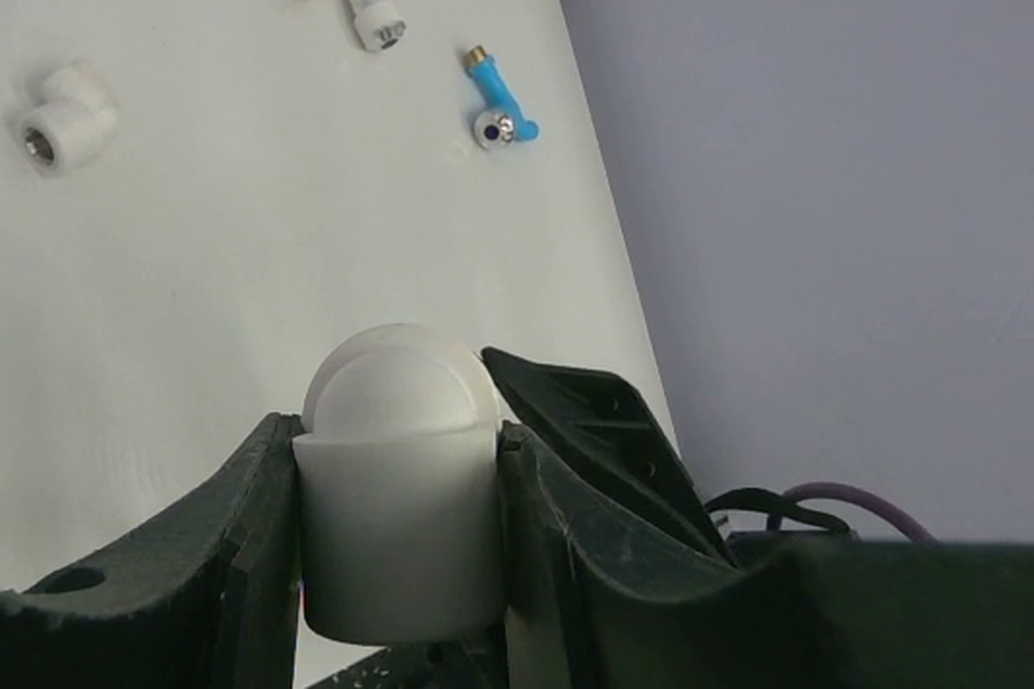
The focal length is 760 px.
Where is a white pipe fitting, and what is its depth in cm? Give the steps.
Pixel: (397, 488)
Edge pixels: (390, 327), (412, 641)
Span in the image = sqrt((412 - 390)^2 + (641 - 327)^2) = 315 px
Actual span: about 5.3 cm
Depth = focal length * actual span / span in the image = 760 * 5.3 / 315 = 12.8 cm
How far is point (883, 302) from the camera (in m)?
0.755
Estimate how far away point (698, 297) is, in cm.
88.6
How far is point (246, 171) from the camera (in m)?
0.526
